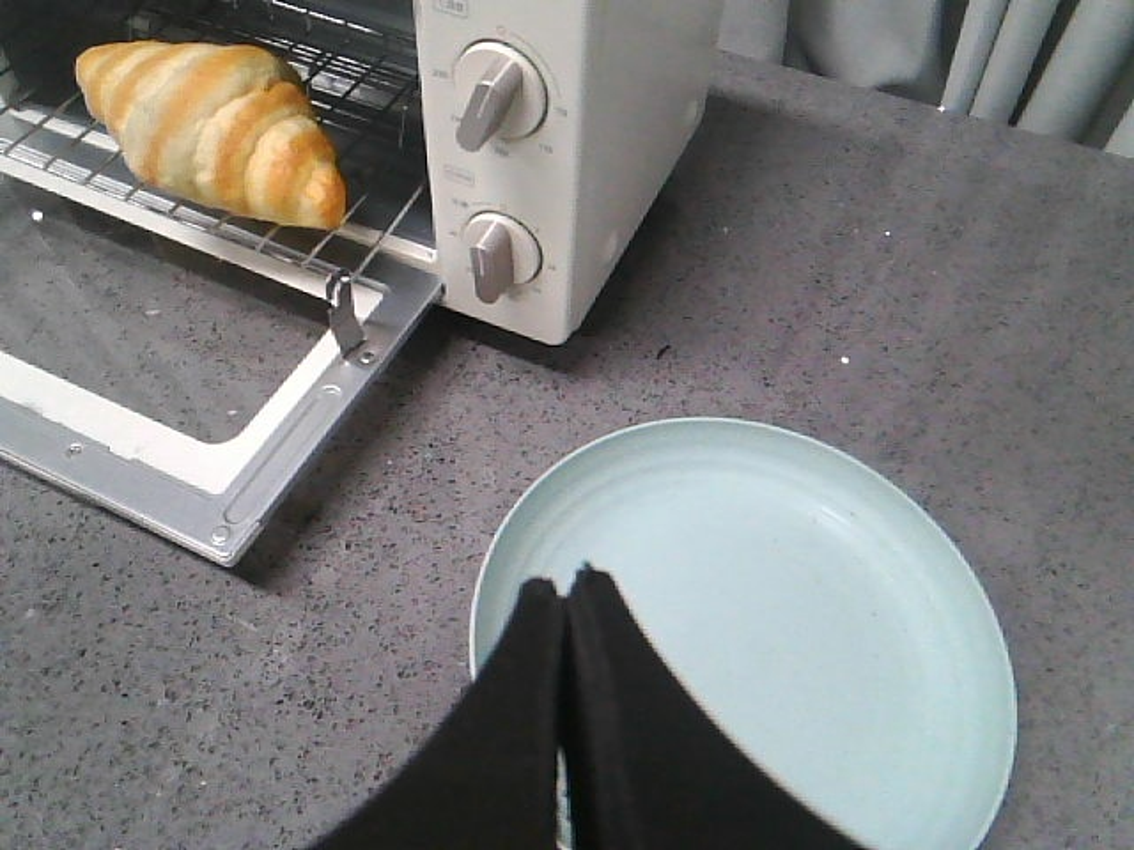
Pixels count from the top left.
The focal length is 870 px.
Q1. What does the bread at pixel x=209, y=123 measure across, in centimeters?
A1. 6.7 cm

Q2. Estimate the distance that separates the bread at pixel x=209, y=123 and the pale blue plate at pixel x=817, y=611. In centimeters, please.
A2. 31.3 cm

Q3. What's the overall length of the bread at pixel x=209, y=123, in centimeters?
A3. 9.5 cm

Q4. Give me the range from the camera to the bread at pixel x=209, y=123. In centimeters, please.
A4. 35.2 cm

